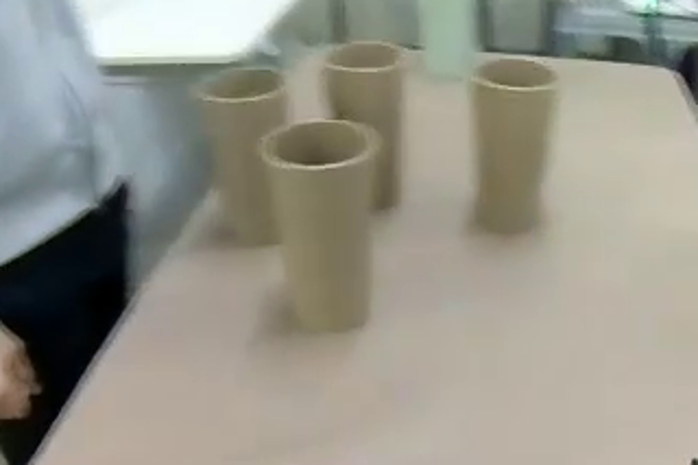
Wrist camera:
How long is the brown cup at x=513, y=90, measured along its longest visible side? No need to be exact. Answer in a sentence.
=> The true length of the brown cup at x=513, y=90, not its pixel size, is 0.17m.
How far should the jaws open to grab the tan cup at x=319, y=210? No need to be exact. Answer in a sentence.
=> The estimated width of the tan cup at x=319, y=210 is 0.07m.
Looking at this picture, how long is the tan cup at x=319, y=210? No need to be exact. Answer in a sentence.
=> Measured end to end, the tan cup at x=319, y=210 is approximately 0.17m.
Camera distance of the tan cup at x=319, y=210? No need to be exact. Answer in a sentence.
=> The depth of the tan cup at x=319, y=210 is 0.58m.
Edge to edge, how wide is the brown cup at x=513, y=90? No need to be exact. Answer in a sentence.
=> The span of the brown cup at x=513, y=90 from edge to edge is 0.07m.
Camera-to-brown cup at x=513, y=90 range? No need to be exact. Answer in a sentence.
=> The depth of the brown cup at x=513, y=90 is 0.70m.
